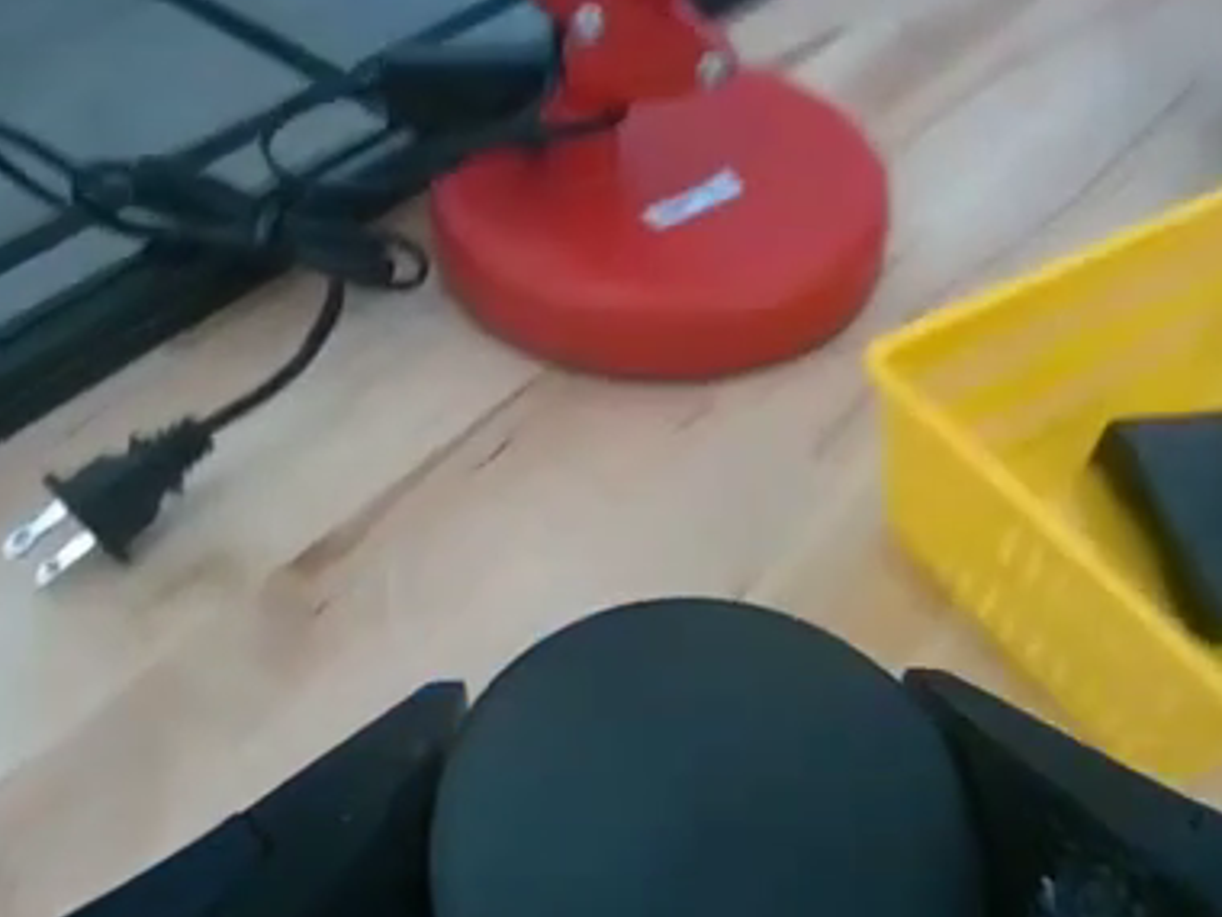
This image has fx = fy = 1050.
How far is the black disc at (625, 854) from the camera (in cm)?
8.1
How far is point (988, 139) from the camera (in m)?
0.388
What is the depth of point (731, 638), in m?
0.089
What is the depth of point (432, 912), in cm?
8.5
